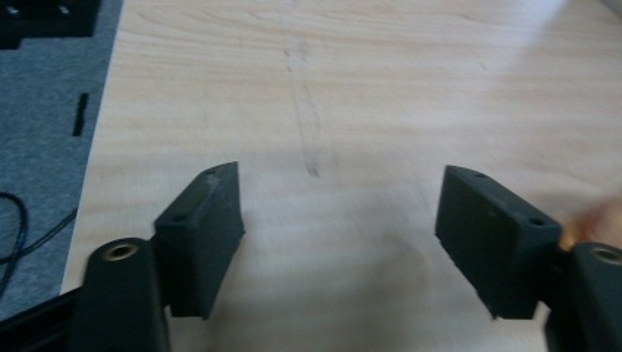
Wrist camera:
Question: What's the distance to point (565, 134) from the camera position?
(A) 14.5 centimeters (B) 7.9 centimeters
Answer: A

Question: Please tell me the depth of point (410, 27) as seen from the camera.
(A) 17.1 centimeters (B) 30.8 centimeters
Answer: A

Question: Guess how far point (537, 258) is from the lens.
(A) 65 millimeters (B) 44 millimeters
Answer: A

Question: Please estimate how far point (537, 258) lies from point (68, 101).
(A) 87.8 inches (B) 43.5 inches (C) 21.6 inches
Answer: B

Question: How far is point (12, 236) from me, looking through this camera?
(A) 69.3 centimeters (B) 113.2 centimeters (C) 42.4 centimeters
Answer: A

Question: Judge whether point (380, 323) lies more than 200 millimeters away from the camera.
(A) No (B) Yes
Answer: A

